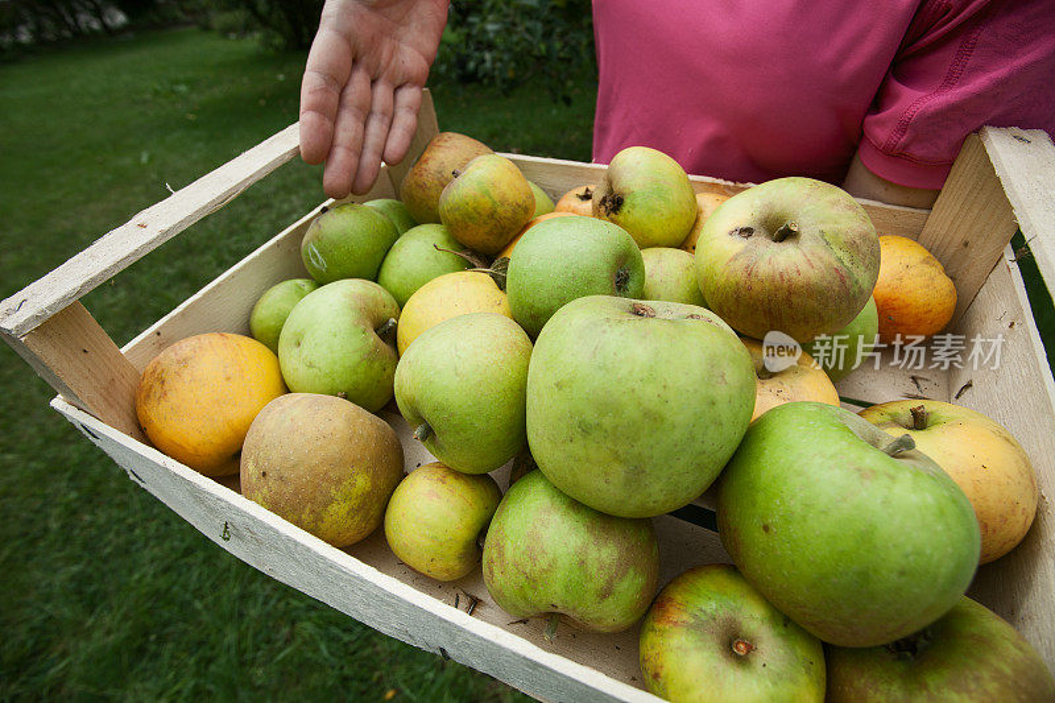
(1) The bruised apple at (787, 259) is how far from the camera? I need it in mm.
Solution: 282mm.
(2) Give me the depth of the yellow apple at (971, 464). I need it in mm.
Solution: 263mm.
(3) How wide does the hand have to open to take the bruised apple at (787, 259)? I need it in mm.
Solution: 80mm.
